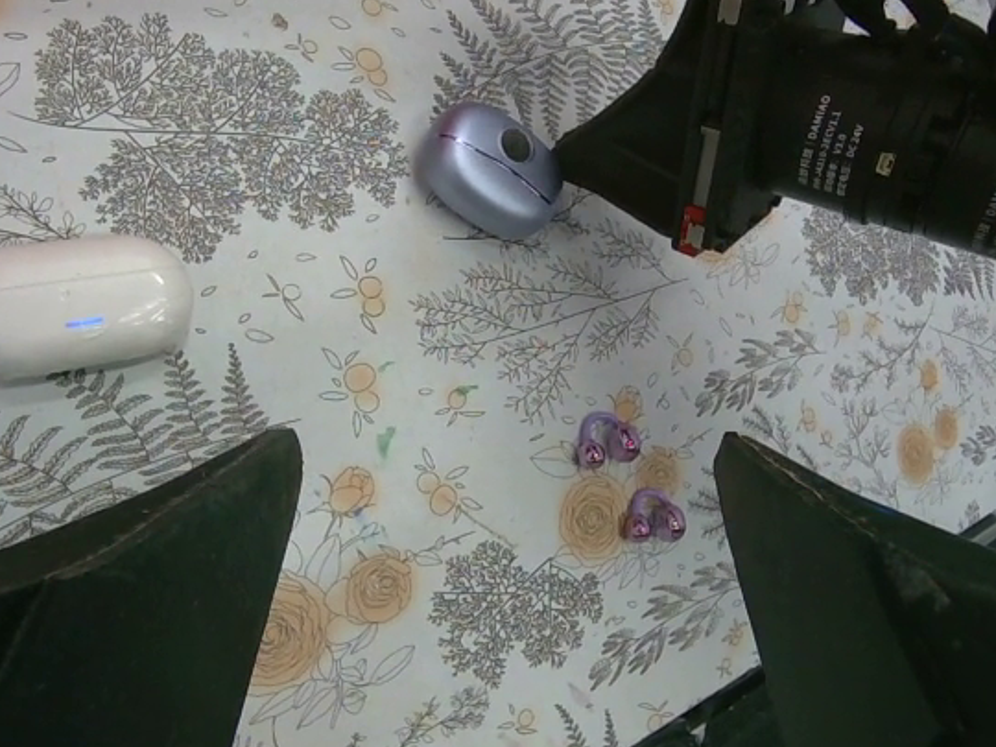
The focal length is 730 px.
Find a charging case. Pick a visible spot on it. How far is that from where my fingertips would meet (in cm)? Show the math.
Where the fingertips would meet: pixel (508, 452), depth: about 14.9 cm
Charging case: pixel (35, 310), depth: about 21.2 cm
Ahead = object depth - fingertip depth = 21.2 - 14.9 = 6.3 cm
Right of the fingertips: about -14.1 cm
Down from the fingertips: about -3.4 cm
Straight-line distance = sqrt(ahead^2 + right^2 + down^2) = sqrt(6.3^2 + (-14.1)^2 + (-3.4)^2) = 15.8 cm
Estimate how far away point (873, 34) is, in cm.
23.0
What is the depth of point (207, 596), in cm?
10.7
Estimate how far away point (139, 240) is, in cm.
23.5
